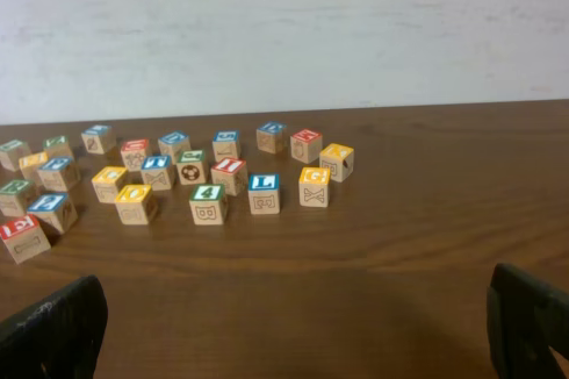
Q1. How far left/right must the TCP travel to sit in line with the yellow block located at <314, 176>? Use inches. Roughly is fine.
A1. 1 inch to the right

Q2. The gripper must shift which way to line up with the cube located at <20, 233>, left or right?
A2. Left

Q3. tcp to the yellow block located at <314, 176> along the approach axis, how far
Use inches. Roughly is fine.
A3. About 11 inches

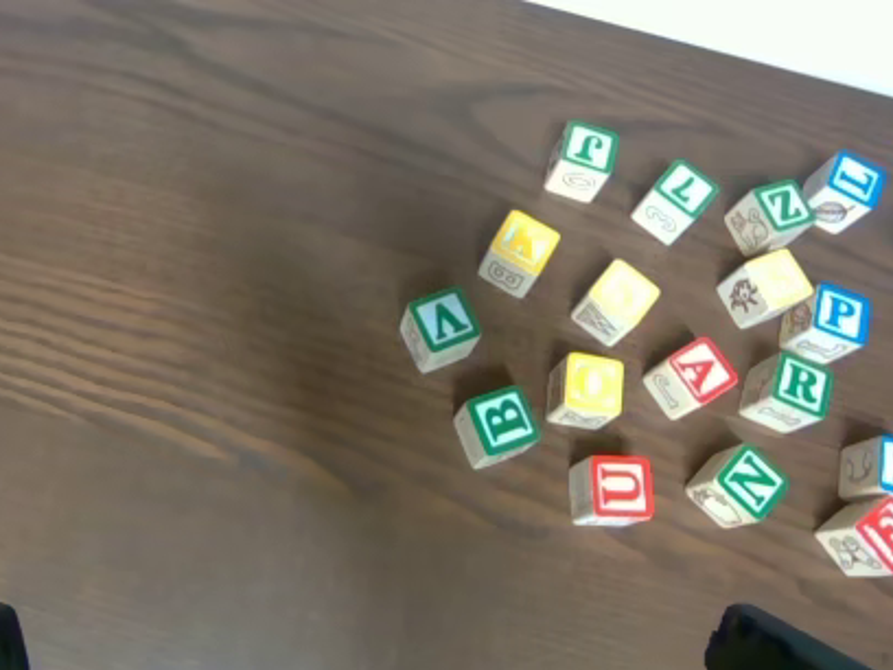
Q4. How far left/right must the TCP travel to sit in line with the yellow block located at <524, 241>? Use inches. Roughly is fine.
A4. 3 inches to the right

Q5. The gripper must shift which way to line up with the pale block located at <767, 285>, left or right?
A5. Right

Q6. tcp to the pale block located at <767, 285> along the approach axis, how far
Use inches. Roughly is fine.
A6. About 12 inches

